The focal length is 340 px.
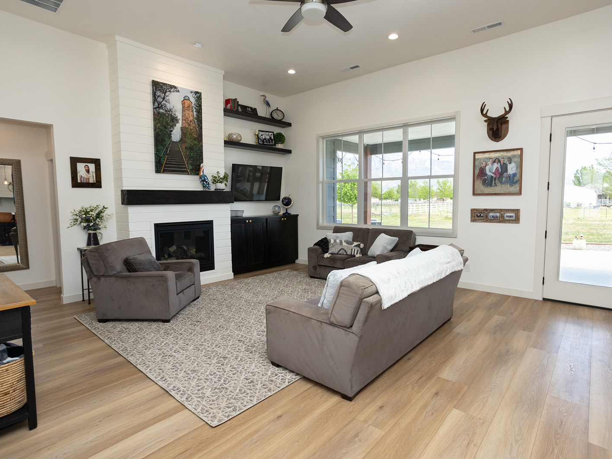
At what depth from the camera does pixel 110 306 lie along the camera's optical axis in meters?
3.67

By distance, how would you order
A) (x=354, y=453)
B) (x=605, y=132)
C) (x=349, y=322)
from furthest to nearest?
(x=605, y=132)
(x=349, y=322)
(x=354, y=453)

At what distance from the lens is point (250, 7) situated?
3.74m

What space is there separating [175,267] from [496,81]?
4.86 meters

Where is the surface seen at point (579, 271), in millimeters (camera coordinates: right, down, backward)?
(3289, 506, -3934)

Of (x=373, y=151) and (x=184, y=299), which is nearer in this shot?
(x=184, y=299)

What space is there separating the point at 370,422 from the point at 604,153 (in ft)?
13.2

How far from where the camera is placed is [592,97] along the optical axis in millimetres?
3730

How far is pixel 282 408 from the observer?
7.12 feet

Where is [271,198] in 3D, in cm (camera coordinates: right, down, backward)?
(-69, -64, -691)

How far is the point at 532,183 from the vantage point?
4.19 metres

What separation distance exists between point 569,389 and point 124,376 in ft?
10.5

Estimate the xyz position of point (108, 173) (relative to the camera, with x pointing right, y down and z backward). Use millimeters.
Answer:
(-2752, -790, -4818)

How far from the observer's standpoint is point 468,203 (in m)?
4.75

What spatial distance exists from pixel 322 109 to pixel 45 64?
415 cm

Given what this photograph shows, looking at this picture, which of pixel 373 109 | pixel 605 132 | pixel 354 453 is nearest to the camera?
pixel 354 453

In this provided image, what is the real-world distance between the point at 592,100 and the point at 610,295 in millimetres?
2245

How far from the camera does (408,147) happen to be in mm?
5428

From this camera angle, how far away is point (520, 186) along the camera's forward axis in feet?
14.0

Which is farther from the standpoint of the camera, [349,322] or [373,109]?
[373,109]

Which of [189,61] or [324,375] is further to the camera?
[189,61]

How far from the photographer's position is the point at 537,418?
78.0 inches

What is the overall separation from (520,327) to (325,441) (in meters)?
2.57
